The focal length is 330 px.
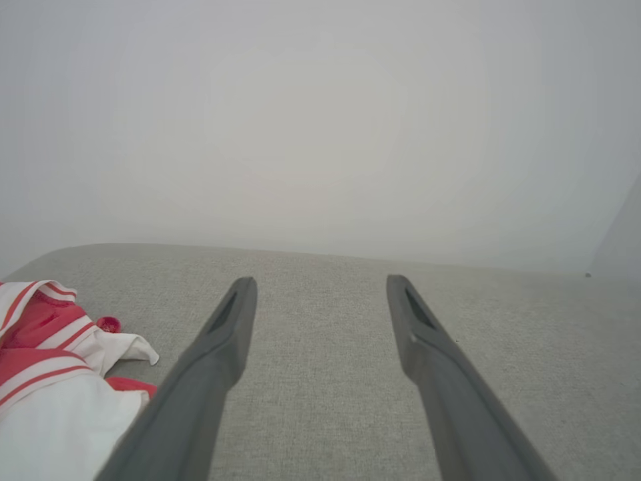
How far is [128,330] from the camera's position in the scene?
29.9cm

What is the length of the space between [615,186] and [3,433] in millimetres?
921

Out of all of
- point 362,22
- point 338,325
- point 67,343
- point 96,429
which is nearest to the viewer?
point 96,429

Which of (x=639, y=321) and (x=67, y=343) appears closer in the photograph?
(x=67, y=343)

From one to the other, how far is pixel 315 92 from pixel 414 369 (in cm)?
52.0

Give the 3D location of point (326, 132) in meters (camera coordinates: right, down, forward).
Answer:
(0.009, -0.178, 0.551)

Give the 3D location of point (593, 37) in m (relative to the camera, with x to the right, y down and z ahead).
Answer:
(0.450, -0.337, 0.522)

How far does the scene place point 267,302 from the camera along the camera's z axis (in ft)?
1.14

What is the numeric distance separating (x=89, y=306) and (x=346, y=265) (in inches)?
11.65

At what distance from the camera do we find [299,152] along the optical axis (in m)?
0.56

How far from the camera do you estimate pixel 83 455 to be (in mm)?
167

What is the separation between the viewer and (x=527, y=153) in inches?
23.34

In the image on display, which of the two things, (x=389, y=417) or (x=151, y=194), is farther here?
(x=151, y=194)

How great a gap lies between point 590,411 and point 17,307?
448 millimetres

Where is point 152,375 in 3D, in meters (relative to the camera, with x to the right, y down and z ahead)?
(-0.133, 0.106, 0.254)

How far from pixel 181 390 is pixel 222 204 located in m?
0.55

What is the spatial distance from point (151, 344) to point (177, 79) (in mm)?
402

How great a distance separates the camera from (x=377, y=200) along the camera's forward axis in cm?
60.7

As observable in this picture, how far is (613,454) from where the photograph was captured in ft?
0.72

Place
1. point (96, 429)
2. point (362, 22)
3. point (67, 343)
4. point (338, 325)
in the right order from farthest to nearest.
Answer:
1. point (362, 22)
2. point (338, 325)
3. point (67, 343)
4. point (96, 429)

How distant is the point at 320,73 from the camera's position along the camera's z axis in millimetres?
515

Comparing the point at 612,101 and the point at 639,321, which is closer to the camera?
the point at 639,321

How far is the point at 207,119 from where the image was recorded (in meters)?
0.53
